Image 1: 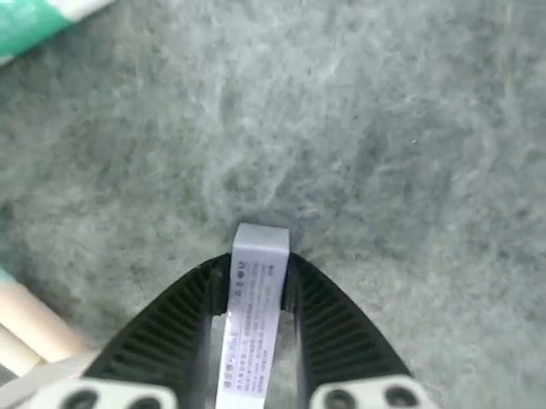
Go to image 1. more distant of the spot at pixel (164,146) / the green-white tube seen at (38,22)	The spot at pixel (164,146)
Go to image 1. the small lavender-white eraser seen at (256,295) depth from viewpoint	116 millimeters
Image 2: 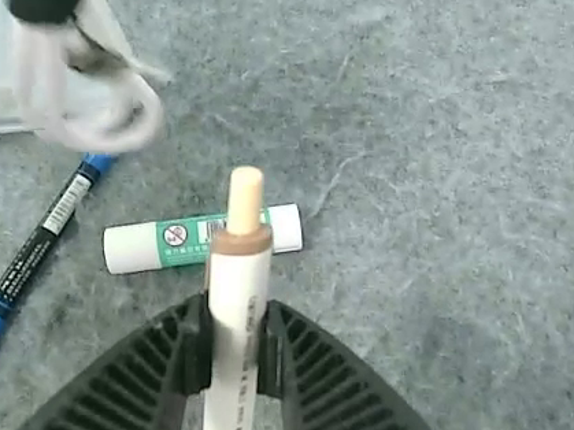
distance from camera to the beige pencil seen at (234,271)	123 millimeters
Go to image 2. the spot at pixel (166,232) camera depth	255 millimeters
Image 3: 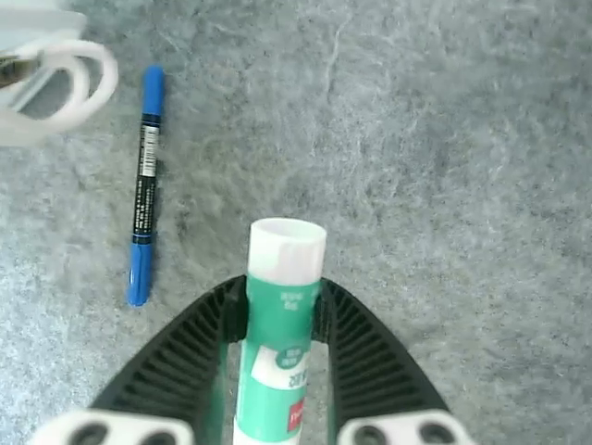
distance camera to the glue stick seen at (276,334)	118 millimeters
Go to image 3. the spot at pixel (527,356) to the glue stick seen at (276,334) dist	191 millimeters
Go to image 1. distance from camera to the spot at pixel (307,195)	119 millimeters
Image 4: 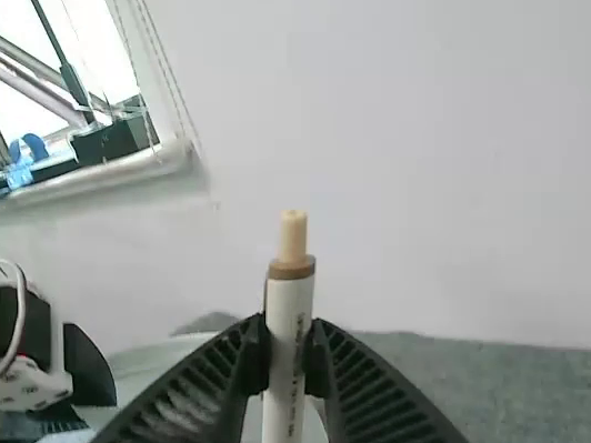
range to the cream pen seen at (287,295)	122 millimeters
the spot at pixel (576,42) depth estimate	360 millimeters
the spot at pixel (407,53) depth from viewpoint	451 millimeters
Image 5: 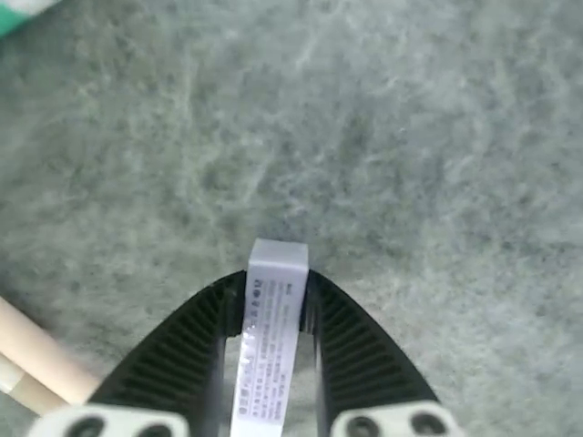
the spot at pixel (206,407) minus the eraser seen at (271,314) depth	-34 millimeters
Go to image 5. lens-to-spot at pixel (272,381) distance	125 millimeters
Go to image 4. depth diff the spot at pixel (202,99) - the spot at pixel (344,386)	538 millimeters
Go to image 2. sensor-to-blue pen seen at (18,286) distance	257 millimeters
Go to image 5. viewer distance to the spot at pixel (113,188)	120 millimeters
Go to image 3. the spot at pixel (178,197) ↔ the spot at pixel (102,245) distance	60 millimeters
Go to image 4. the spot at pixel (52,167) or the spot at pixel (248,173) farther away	The spot at pixel (52,167)
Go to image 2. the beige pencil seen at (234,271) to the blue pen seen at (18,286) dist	169 millimeters
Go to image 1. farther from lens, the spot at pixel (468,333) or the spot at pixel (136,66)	The spot at pixel (468,333)
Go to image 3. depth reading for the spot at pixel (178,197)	250 millimeters
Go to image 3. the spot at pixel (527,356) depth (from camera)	243 millimeters
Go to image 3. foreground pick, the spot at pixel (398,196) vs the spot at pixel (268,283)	The spot at pixel (268,283)
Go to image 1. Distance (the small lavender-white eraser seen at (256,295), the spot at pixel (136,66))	74 millimeters
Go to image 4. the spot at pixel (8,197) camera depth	1105 millimeters
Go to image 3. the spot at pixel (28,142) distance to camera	256 millimeters
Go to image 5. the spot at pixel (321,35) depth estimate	103 millimeters
